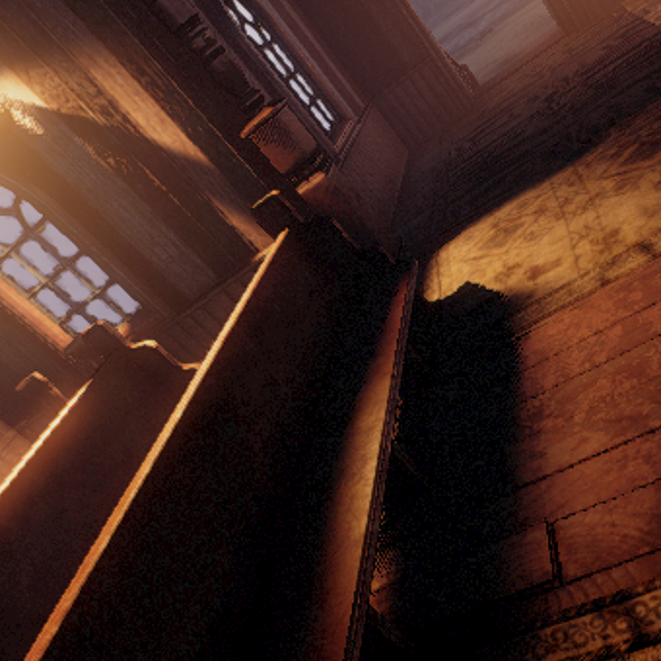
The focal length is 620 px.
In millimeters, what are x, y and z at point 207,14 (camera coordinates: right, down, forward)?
(-1041, -2783, 5612)

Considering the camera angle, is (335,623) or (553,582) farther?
(553,582)

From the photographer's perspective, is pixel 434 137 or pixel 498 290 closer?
pixel 498 290

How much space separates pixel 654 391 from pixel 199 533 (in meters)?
1.83

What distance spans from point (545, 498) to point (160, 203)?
3932mm

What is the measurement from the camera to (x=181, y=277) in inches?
219

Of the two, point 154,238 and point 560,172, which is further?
point 154,238

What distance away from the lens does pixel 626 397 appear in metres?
2.45

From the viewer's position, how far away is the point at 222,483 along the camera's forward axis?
2533 mm

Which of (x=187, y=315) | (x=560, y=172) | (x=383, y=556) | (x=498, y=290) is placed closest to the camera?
(x=383, y=556)

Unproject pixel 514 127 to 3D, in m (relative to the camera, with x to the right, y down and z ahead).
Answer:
(1.87, -2.06, 6.02)

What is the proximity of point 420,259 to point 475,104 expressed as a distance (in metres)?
3.80

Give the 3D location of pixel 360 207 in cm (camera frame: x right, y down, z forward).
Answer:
(27, -101, 503)

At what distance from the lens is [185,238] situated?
534 centimetres

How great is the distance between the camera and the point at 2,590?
350cm

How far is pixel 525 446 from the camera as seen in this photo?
8.82 feet

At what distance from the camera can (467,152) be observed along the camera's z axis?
255 inches

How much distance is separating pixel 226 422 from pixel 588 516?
1.49m

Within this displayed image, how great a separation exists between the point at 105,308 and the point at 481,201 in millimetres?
25324

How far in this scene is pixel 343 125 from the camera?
684 cm

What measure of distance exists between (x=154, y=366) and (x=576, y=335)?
3.11m

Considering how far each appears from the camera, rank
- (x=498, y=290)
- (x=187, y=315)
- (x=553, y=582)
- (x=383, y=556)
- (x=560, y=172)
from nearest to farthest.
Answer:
(x=553, y=582), (x=383, y=556), (x=498, y=290), (x=560, y=172), (x=187, y=315)

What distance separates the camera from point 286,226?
3968mm
